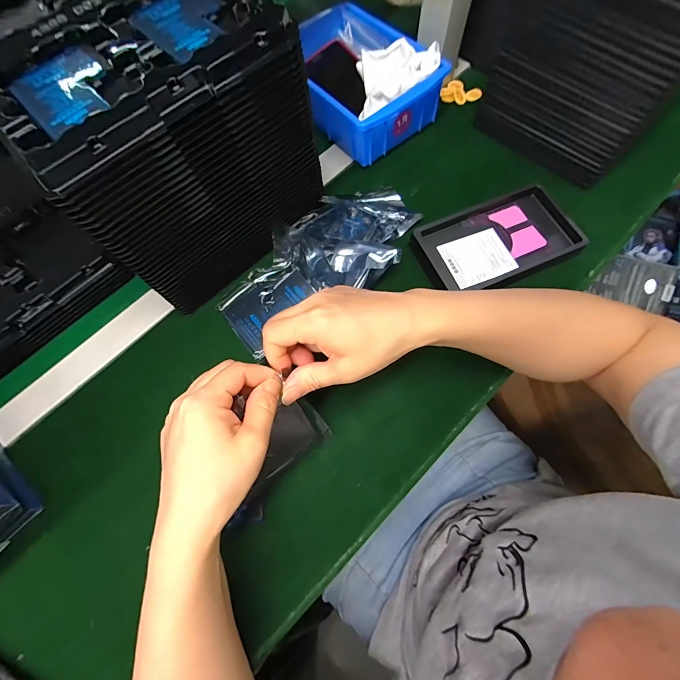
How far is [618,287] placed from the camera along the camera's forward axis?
1.985 ft

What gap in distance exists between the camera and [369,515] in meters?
0.293

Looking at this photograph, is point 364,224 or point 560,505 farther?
point 364,224

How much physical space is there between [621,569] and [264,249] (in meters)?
0.388

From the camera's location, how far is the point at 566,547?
235 mm

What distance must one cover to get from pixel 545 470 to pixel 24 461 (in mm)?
632

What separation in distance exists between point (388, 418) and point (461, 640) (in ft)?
0.538

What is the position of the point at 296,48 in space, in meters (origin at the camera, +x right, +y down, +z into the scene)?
(-0.033, -0.222, 0.256)

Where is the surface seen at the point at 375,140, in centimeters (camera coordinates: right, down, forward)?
(4.2, -23.3, 39.3)

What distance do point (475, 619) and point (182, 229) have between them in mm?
388

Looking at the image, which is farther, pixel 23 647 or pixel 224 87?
pixel 23 647

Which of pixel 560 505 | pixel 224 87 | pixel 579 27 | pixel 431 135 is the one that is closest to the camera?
pixel 224 87

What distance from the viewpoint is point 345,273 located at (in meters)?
0.338

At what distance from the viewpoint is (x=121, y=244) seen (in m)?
0.266

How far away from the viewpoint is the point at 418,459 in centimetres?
30.4

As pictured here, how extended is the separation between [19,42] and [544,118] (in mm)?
488

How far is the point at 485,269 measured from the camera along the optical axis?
1.149ft

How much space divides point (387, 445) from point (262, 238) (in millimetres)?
248

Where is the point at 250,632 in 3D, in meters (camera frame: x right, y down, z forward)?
(-0.071, 0.233, 0.267)

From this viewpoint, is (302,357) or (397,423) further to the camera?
(397,423)

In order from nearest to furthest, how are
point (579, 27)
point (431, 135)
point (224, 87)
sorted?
point (224, 87)
point (579, 27)
point (431, 135)

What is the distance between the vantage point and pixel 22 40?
26.0cm

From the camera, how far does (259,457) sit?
0.222 m
